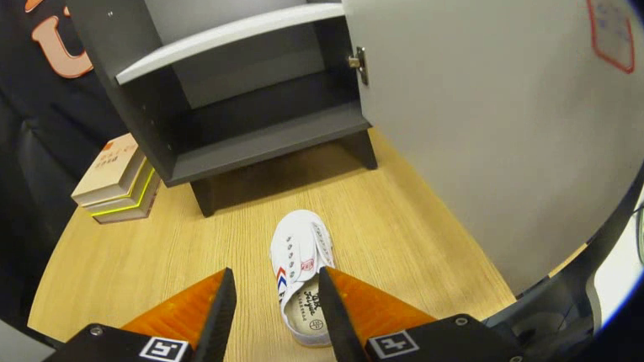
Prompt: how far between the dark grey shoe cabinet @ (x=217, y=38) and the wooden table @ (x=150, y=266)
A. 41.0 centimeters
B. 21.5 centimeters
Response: A

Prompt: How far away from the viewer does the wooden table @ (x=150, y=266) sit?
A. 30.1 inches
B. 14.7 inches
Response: B

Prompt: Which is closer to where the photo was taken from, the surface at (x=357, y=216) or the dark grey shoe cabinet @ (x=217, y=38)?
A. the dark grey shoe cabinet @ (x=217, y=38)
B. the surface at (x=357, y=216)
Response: A

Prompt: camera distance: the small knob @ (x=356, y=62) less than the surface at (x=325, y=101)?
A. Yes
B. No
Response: A

